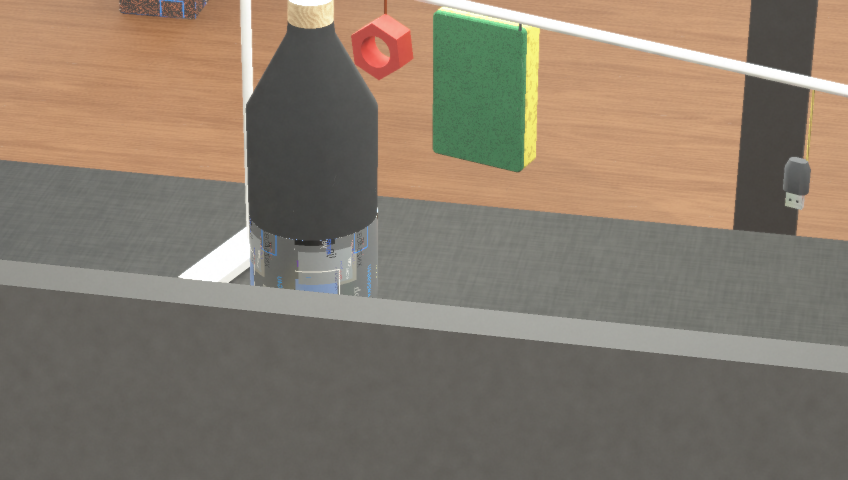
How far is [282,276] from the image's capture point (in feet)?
5.268

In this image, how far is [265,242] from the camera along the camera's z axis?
1.602 metres

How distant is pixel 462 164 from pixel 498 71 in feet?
6.211

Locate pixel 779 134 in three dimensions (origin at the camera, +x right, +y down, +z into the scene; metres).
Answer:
(0.444, -0.132, 2.984)

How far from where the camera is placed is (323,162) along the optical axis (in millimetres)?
1562

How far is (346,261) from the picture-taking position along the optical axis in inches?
63.10

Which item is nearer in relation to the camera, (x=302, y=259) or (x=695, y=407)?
(x=695, y=407)

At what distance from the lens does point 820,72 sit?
391.8cm

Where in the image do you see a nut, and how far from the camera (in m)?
[370,52], 1.750 m

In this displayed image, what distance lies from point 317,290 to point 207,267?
0.865ft

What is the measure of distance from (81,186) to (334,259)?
0.464 meters

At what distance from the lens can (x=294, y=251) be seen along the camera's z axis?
5.226ft

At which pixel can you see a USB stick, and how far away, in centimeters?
(796, 182), 161.8 centimeters

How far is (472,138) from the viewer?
1746 mm

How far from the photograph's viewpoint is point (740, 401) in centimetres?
92.2

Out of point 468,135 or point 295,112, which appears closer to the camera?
point 295,112

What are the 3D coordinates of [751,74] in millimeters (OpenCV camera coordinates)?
(220, -111, 1607)

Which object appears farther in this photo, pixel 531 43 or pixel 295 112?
pixel 531 43

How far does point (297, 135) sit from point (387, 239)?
37.8 centimetres
